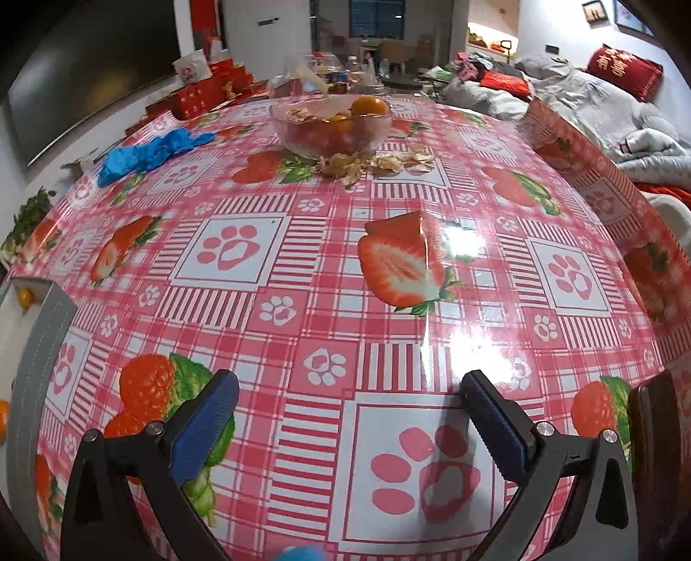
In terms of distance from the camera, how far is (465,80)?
1.615 meters

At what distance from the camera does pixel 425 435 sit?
0.099 metres

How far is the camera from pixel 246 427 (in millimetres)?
102

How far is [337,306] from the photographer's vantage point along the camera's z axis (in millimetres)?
140

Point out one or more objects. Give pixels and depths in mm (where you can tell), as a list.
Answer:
- blue glove [146, 153]: 286 mm
- red strawberry-print cloth [388, 302]: 140 mm
- glass bowl [331, 129]

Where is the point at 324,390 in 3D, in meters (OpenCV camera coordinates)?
(-0.011, 0.042, 0.113)

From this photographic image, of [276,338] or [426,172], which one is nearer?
[276,338]

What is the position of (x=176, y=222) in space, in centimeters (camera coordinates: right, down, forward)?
(-14.9, -6.3, 19.1)

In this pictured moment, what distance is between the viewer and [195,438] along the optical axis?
0.068 meters

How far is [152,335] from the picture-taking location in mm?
128

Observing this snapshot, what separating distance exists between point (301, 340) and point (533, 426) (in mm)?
107

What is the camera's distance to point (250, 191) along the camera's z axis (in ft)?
0.693

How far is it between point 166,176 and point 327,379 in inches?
12.59

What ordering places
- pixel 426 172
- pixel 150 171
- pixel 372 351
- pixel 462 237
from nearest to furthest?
pixel 372 351, pixel 462 237, pixel 426 172, pixel 150 171

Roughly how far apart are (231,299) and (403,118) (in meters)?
0.369

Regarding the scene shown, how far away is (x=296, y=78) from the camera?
0.528 m

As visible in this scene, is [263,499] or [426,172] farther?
[426,172]

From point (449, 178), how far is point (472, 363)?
180mm
